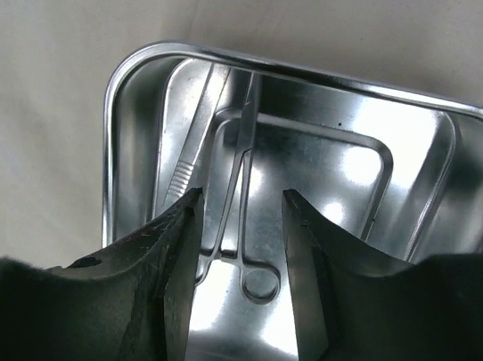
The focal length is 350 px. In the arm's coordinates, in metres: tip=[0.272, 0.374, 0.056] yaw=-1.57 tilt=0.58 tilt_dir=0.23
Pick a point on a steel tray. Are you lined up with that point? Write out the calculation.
Steel tray: at (425, 174)
Spot straight below the gripper: (253, 169)
Gap right in the picture ≈ 0.085 m
Gap up in the picture ≈ 0.003 m
Picture right, in the arm's axes = (cos(yaw), sin(yaw)) = (cos(-1.57), sin(-1.57)) = (0.001, -1.000)
Picture up, in the arm's axes = (-sin(yaw), cos(yaw)) = (1.000, 0.001)
Move = gap right × picture right + gap up × picture up = 0.085 × (0.001, -1.000) + 0.003 × (1.000, 0.001) = (0.003, -0.085) m
Goal = tip + move = (0.272, 0.374) + (0.003, -0.085) = (0.275, 0.289) m
Length of the move = √(0.003² + (-0.085)²) = 0.085 m
Lined up (within 0.02 m)? 0.085 ≥ 0.02, so no
